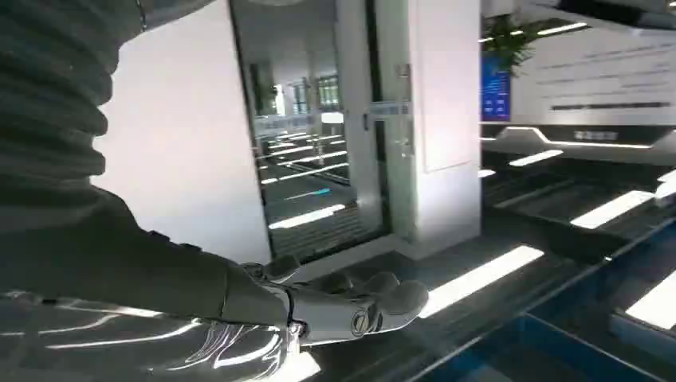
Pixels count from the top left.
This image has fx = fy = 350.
What's the depth of the spot at pixel (x=621, y=22) in this frame? (in inches) No need to be exact. Don't use digits.
thirty-three inches
How far does the spot at pixel (x=635, y=32) lie from the point of view of this shot? (in inches) No need to be exact. Don't use digits.
thirty-four inches
What's the distance from my viewpoint to the spot at pixel (x=654, y=28)? (in inches) No need to be exact. Don't use digits.
thirty-five inches
Measure the spot at pixel (x=654, y=28) to the spot at pixel (x=635, y=32), straight line. (in inches) No need to be exact. Don't use digits.
four inches
